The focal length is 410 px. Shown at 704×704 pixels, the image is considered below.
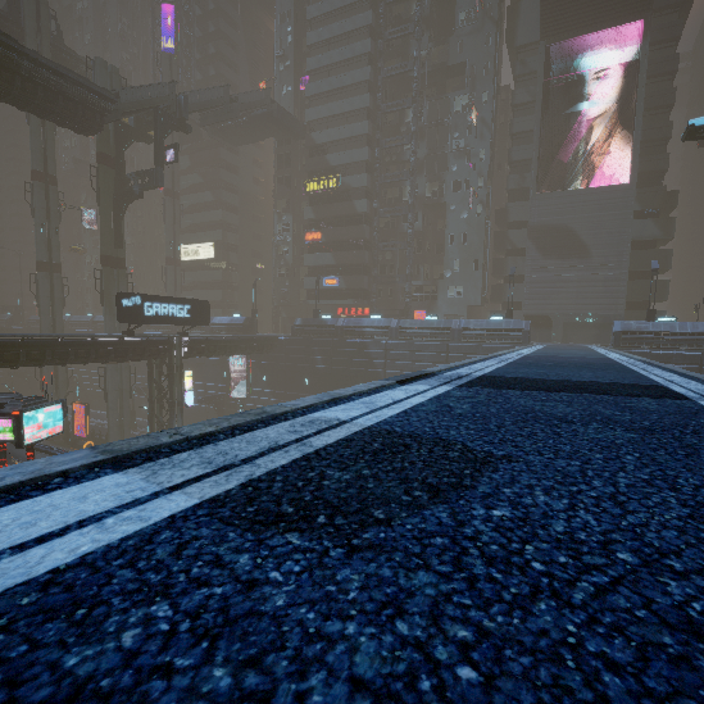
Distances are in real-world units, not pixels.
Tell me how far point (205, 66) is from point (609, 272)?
214ft

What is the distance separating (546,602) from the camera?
1099 millimetres

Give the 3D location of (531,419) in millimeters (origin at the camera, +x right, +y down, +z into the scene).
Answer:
(1576, 607, 3547)

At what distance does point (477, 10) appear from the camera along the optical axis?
44371 mm

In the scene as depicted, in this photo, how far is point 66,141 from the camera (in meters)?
81.2

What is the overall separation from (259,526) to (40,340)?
98.6ft

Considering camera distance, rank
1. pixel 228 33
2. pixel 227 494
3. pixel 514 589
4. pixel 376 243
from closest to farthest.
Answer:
1. pixel 514 589
2. pixel 227 494
3. pixel 376 243
4. pixel 228 33

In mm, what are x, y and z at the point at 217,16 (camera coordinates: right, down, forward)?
(-20077, -49984, 64551)

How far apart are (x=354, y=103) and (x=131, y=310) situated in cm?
3849

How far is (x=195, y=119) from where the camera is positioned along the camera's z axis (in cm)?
5648

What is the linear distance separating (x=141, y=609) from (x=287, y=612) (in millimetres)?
381

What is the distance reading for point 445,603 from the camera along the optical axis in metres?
1.09

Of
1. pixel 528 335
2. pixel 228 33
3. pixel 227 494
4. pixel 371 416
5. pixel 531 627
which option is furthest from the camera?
pixel 228 33

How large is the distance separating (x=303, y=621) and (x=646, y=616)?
0.91 meters

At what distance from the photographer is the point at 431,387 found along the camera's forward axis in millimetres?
5485

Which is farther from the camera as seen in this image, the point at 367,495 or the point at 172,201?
the point at 172,201

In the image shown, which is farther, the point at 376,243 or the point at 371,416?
the point at 376,243

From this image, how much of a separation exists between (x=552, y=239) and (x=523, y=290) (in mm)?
5677

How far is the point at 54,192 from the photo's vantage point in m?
44.6

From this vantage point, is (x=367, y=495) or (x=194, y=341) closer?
(x=367, y=495)

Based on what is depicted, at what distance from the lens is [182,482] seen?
6.33ft

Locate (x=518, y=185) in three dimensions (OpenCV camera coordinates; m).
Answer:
(18.68, -18.46, 46.69)

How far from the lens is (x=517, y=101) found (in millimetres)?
46557
